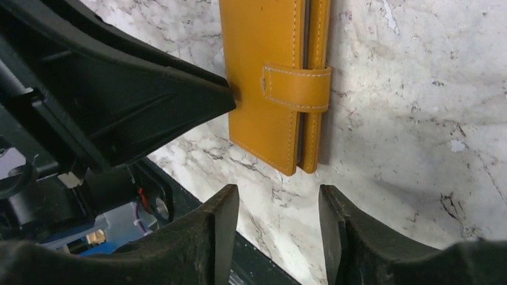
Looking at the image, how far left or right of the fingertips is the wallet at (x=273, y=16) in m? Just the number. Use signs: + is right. -0.002
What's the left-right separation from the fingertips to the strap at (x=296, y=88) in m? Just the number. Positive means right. 0.009
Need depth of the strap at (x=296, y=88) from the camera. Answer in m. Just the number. 0.149
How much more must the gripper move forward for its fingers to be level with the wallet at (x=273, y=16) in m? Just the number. 0.061
